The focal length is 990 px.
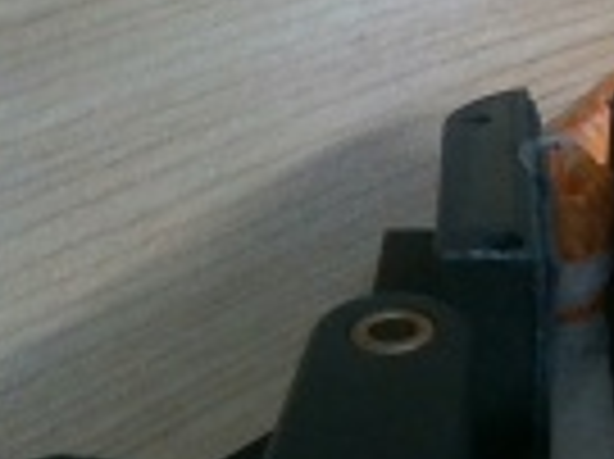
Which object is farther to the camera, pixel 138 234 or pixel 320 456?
pixel 138 234

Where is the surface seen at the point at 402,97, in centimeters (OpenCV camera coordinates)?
(1.2, -1.6, 11.7)

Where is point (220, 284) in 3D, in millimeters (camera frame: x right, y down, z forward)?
(-9, 6, 107)

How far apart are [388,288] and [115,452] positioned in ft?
0.116

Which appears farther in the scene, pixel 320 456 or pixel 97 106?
pixel 97 106

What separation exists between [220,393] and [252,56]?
0.125 feet

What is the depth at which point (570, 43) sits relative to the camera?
0.123 metres

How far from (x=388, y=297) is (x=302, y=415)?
14mm

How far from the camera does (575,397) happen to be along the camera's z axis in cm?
8.8

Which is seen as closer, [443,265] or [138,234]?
[443,265]

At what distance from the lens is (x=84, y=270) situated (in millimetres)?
106

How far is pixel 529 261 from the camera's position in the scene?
74mm

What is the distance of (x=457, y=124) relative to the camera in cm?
9.1

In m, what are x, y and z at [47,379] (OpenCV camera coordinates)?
(-0.024, 0.014, 0.102)

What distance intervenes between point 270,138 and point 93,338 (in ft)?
0.093

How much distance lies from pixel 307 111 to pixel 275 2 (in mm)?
14

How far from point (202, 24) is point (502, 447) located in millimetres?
62

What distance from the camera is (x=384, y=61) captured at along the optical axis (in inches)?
4.65

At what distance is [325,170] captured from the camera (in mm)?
113

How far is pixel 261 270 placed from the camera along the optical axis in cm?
10.8

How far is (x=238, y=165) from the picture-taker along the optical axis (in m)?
0.111
